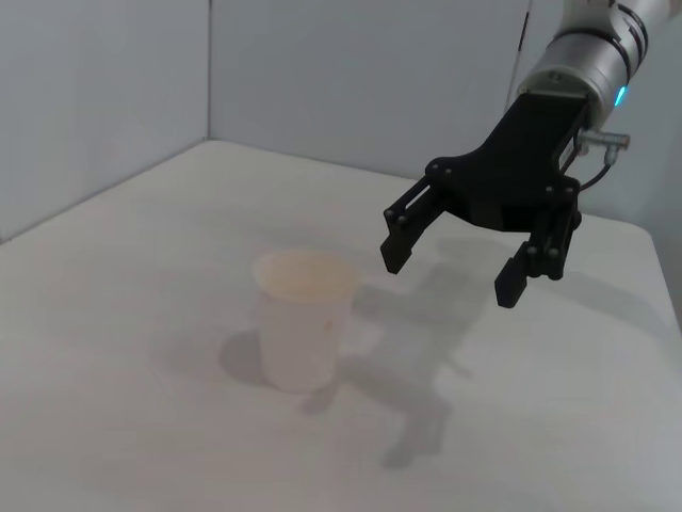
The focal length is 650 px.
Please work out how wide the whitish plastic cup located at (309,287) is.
5.9 centimeters

